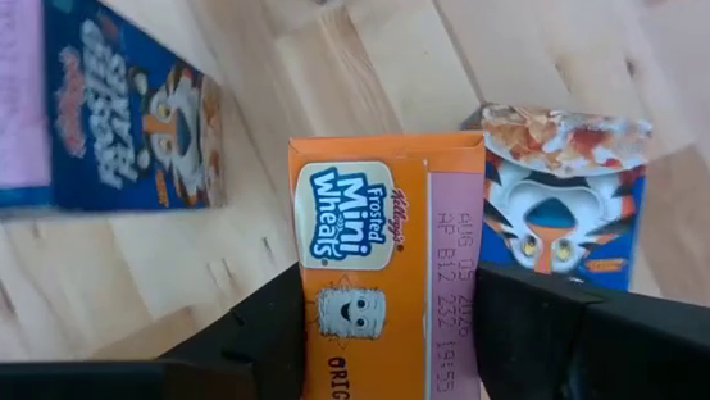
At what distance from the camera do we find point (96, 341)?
236 mm

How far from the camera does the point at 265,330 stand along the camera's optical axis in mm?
67

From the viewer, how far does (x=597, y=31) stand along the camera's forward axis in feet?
0.72

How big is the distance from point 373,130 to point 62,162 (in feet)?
0.49

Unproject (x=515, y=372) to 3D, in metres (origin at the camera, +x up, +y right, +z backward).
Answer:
(-0.031, 0.029, -0.075)

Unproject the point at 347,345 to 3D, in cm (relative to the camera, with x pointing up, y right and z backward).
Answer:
(-3.0, -0.2, -8.5)

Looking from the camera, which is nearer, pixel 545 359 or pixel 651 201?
pixel 545 359

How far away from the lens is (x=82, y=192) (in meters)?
0.12

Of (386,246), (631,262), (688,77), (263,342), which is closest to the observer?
(263,342)

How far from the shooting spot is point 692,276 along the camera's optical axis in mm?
215

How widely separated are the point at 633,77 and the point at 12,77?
0.26m

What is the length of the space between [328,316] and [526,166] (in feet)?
0.42

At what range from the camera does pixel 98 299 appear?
0.777ft

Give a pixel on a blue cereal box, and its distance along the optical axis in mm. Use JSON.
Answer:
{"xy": [559, 203], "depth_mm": 178}

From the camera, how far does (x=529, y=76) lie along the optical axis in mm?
222

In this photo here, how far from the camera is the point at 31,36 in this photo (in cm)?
11.1

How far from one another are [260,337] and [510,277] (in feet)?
0.16

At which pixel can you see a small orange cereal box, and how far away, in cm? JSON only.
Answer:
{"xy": [386, 280], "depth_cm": 8.4}

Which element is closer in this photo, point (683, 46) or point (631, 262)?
point (631, 262)
